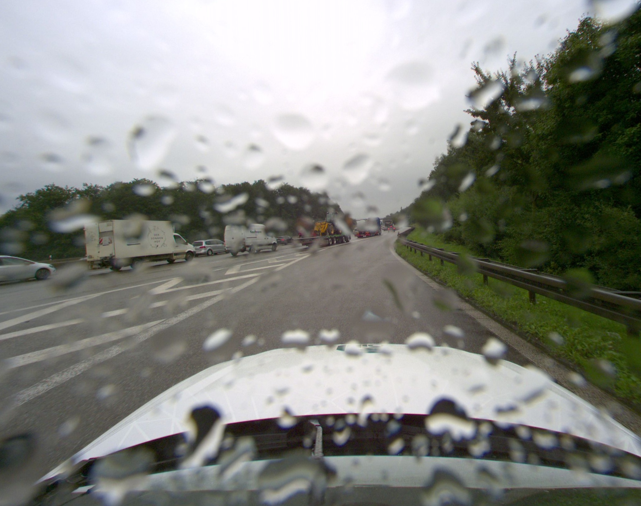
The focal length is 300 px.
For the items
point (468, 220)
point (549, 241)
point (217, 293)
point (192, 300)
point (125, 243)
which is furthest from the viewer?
point (125, 243)

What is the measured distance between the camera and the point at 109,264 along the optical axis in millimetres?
19739

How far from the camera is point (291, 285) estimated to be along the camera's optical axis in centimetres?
903

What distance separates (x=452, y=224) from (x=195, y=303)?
2053 cm

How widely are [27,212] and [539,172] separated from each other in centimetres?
10251

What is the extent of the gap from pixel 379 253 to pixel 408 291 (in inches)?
455

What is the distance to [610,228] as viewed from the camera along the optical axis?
7.17 m

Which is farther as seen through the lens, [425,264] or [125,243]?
[125,243]

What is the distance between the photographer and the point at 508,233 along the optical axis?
14.6m

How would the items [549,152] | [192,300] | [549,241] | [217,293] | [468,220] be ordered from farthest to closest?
[468,220], [549,241], [549,152], [217,293], [192,300]

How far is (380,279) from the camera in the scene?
9.20 metres

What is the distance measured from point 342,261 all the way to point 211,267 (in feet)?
21.8

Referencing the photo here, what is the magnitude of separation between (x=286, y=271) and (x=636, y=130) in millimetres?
11335

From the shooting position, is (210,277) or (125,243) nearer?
(210,277)

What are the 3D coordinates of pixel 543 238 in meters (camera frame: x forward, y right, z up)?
(11.13, 9.02, 0.57)

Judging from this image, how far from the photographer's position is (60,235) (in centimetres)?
7730

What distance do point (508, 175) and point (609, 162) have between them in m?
10.8

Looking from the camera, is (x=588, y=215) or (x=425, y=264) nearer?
(x=588, y=215)

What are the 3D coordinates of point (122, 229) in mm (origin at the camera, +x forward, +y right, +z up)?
(20203, -11938, 1527)

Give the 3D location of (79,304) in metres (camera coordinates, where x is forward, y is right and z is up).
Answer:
(8.29, -5.78, -1.20)

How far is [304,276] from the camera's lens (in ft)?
34.6

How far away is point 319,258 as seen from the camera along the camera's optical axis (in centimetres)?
1692

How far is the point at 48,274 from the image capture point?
66.9ft
